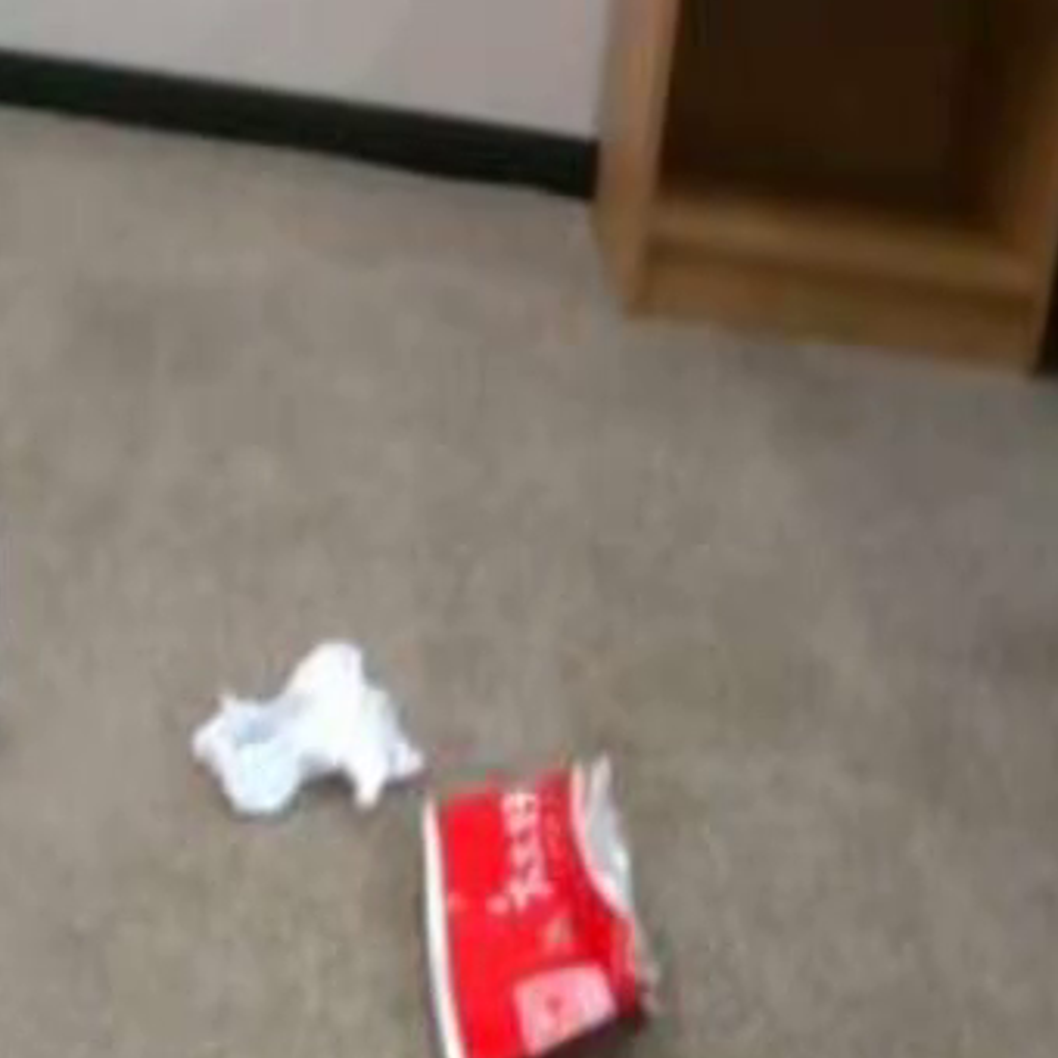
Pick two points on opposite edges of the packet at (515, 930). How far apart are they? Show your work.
Real size ≈ 9.5 cm
Edges: (426, 947), (637, 907)
Size in pixels = √((637 - 426)² + (947 - 907)²) = 215 px
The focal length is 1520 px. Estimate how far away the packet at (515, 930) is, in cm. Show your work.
Distance from the camera = focal length · real size / size in pixels = 1520 · 9.5 / 215 = 67.2 cm
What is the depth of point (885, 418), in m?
1.261
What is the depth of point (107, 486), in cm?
97.8
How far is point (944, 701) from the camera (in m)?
0.909
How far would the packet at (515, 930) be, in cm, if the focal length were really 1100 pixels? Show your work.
Distance from the camera = focal length · real size / size in pixels = 1100 · 9.5 / 215 = 48.6 cm
